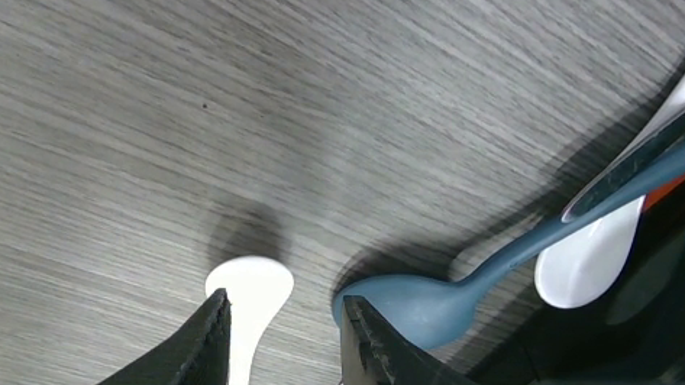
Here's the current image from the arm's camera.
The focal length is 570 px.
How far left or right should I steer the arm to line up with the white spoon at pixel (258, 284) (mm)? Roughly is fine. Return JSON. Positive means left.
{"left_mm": 9}
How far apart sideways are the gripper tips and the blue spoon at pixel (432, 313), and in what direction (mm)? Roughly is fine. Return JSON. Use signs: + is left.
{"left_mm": -42}
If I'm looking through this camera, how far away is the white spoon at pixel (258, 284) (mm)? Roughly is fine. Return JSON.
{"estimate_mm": 167}
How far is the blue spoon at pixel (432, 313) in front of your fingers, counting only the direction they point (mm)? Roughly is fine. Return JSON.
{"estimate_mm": 7}
